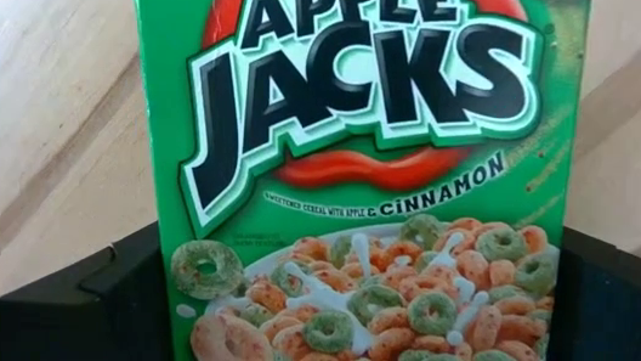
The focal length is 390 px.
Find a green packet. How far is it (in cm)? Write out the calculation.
Pixel: (364, 50)
Edges: (152, 142), (572, 142)
Apparent span = 572 - 152 = 420 px
True span ~ 7.1 cm
Depth = focal length * true span / apparent span = 390 * 7.1 / 420 = 6.6 cm
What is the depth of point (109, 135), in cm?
11.1
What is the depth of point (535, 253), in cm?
6.9
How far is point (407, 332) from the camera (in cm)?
7.2
